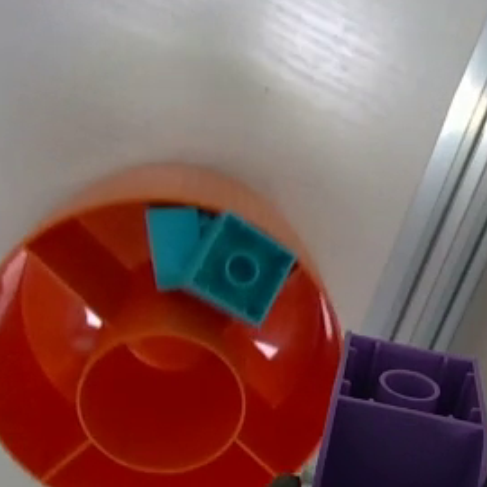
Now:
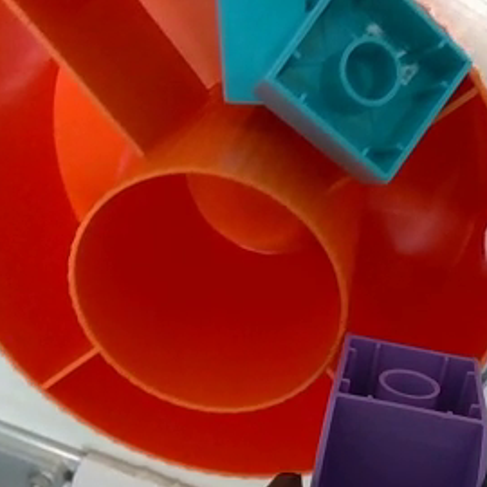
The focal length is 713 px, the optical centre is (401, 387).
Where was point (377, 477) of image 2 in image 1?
moved
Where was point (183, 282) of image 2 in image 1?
[134, 395]
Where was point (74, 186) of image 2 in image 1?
[40, 347]
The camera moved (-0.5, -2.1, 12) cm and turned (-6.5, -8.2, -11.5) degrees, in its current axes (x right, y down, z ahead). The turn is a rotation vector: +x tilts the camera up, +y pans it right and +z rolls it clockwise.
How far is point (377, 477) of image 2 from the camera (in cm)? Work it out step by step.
In image 1: it moved, so can't triangulate
Estimated depth ≈ 14.2 cm
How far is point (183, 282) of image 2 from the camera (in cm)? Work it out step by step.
In image 1: (134, 395)
Lens distortion: small
Corrected for the turn = (134, 395) rotated by (6.5, 8.2, 11.5) degrees = (254, 274)
Shift in x = 254 - 183 = 71 px
Pixels from centre = 254 - 401 = -147 px
Depth = (focal length · move right - pixels from centre · move ahead) / shift = (713 · (-0.5) - (-147) · 12) / 71 = (-356.5 - (-1764)) / 71 = 1407.5 / 71 = 19.8 cm
